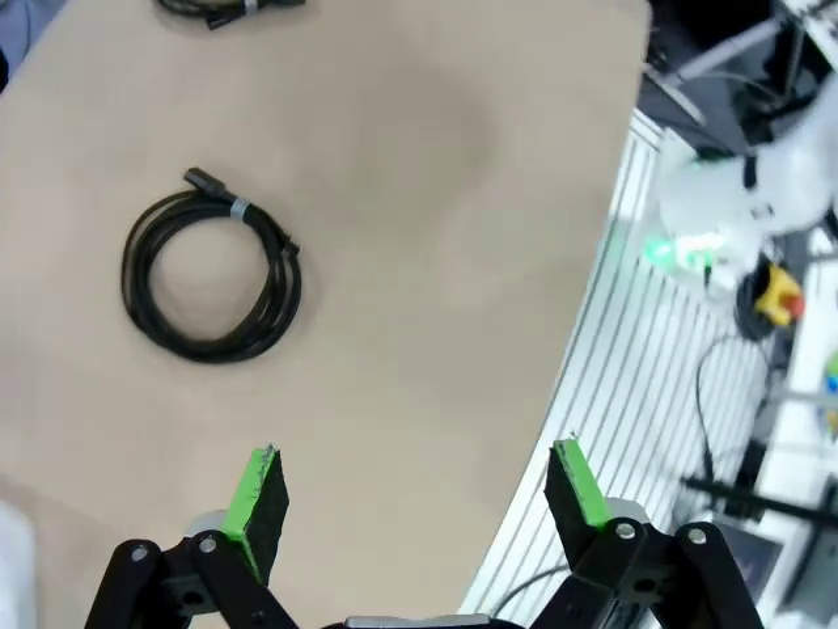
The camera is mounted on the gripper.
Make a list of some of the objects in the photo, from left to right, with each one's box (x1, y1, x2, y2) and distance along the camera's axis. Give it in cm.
coiled black cable: [122, 168, 302, 363], 34.1 cm
coiled black cable: [735, 254, 776, 342], 70.0 cm

